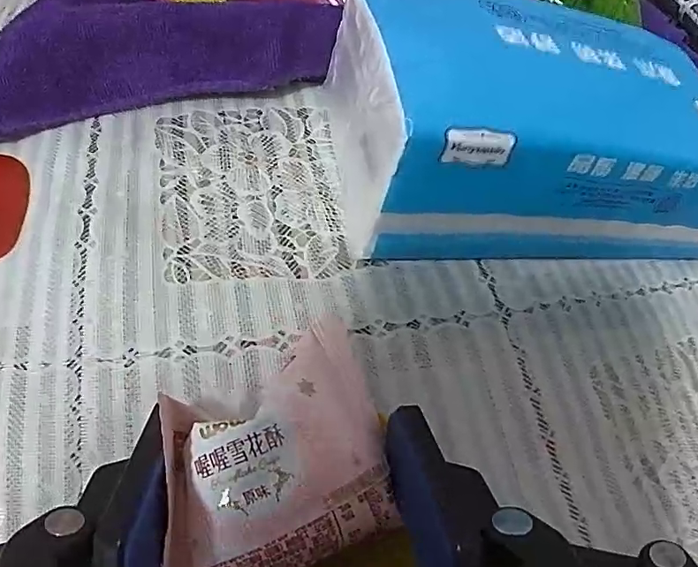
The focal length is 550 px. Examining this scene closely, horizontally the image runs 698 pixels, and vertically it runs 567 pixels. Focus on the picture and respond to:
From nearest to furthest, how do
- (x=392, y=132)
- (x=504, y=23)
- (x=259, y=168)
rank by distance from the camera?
(x=392, y=132)
(x=504, y=23)
(x=259, y=168)

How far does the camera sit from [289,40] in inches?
7.36

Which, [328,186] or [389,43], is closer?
[389,43]

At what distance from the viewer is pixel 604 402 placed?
0.501 ft

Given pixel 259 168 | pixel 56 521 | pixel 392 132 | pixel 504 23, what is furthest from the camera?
pixel 259 168

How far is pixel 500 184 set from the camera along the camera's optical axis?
0.458ft

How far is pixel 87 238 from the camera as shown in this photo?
0.151 metres

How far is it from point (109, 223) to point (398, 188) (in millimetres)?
89

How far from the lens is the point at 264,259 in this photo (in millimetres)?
160

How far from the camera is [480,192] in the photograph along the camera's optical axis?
0.466ft

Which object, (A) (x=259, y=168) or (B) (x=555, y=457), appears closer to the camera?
(B) (x=555, y=457)

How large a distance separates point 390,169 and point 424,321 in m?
0.048

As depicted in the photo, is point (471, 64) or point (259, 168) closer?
point (471, 64)

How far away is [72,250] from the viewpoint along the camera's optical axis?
148 mm

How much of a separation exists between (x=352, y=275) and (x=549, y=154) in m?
0.067

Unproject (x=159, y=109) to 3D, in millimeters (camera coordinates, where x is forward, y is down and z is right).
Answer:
(189, -66, -70)

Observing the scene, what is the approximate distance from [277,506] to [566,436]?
9.1cm

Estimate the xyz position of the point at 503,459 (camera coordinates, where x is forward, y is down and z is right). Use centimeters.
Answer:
(13.7, 4.7, 4.2)

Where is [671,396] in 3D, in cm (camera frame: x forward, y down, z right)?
(15.8, 3.8, 11.0)

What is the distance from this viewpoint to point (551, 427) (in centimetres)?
14.5

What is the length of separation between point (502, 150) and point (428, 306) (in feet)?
0.173

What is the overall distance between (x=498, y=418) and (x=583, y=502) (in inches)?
1.40

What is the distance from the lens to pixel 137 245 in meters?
0.154
